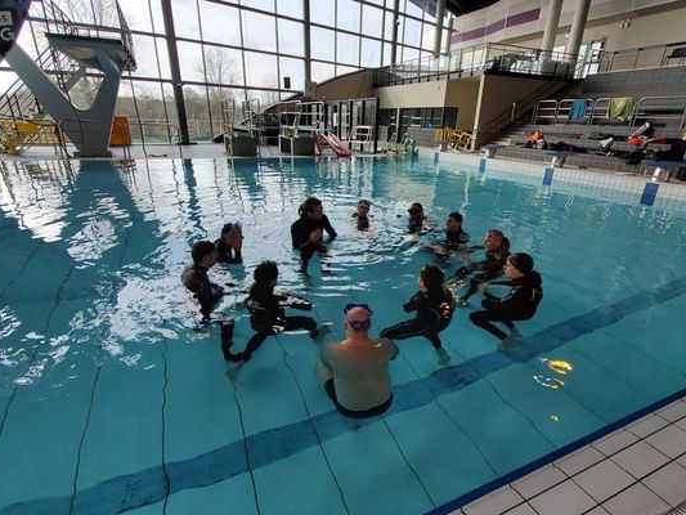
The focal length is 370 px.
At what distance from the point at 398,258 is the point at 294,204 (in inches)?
126

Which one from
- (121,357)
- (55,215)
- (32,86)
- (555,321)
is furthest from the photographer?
(32,86)

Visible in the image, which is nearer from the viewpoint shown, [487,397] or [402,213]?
[487,397]

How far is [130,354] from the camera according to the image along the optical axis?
2.71 meters

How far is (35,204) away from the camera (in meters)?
6.63

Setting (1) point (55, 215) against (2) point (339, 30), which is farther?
(2) point (339, 30)

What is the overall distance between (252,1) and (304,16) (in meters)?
2.69

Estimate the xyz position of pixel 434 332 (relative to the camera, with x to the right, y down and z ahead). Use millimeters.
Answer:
(701, 575, 2804)

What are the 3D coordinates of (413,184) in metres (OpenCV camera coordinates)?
(1.84, -1.87, 9.48)

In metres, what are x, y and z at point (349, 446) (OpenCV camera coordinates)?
(0.04, 1.00, 1.97)

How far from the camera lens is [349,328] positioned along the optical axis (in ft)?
6.40

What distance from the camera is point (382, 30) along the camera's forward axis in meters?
21.3

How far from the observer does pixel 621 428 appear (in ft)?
5.76

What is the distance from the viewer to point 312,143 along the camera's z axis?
48.4ft

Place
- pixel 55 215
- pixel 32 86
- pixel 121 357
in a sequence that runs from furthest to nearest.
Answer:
pixel 32 86, pixel 55 215, pixel 121 357

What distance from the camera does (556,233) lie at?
18.6 feet

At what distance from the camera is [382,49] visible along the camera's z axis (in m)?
21.7

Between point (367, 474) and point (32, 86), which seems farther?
point (32, 86)

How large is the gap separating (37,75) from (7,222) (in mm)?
7468

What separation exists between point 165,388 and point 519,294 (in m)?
2.56

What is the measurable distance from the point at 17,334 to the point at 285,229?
3255 mm

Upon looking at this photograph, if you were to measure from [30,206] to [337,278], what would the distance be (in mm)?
5910

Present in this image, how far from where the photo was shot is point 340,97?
2069 cm
